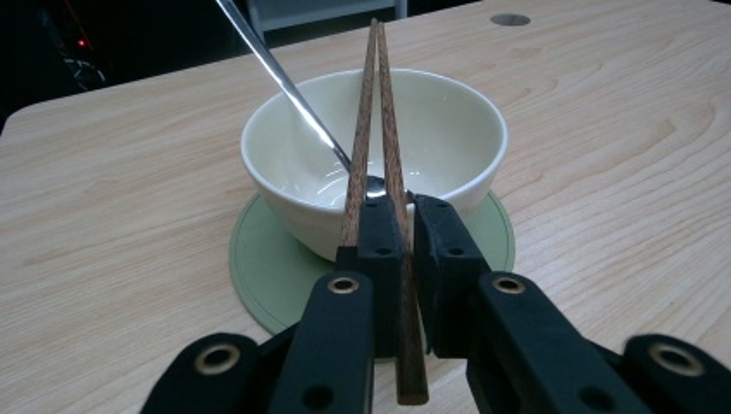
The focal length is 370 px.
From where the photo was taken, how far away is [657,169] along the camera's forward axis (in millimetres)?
247

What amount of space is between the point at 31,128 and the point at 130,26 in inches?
50.83

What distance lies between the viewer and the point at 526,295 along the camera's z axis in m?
0.067

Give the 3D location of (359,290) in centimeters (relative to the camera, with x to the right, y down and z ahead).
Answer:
(-0.1, 1.6, 6.9)

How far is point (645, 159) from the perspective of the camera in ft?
0.836

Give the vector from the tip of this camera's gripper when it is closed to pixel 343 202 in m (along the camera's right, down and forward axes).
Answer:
(-0.022, -0.009, 0.107)

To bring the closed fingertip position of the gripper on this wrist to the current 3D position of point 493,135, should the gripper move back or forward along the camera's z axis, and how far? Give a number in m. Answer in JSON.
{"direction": "forward", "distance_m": 0.060}

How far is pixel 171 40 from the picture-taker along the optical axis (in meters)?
1.404

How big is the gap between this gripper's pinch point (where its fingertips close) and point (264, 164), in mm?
95

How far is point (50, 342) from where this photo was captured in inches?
6.93

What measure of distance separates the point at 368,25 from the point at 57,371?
1.888 meters

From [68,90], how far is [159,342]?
1121 millimetres

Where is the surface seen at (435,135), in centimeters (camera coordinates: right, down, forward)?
(4.1, -4.1, 21.4)

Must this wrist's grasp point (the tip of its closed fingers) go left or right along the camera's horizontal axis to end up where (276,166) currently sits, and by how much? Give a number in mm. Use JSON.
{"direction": "left", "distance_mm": 56}

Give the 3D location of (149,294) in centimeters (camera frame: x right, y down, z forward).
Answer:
(-11.2, 4.6, 19.3)

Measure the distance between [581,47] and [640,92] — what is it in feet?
0.345

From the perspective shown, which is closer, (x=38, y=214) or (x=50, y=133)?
(x=38, y=214)

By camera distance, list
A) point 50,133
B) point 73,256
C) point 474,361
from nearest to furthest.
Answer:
point 474,361
point 73,256
point 50,133

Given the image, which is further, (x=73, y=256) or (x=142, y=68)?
(x=142, y=68)

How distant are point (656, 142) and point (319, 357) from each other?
31.5 centimetres

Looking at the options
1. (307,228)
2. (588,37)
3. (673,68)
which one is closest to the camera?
(307,228)

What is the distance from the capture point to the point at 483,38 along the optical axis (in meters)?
0.427

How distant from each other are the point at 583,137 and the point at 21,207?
39.7cm

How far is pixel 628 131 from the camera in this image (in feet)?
0.921

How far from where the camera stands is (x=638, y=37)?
1.360 feet

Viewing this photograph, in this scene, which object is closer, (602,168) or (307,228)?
(307,228)

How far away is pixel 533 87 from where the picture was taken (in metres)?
0.339
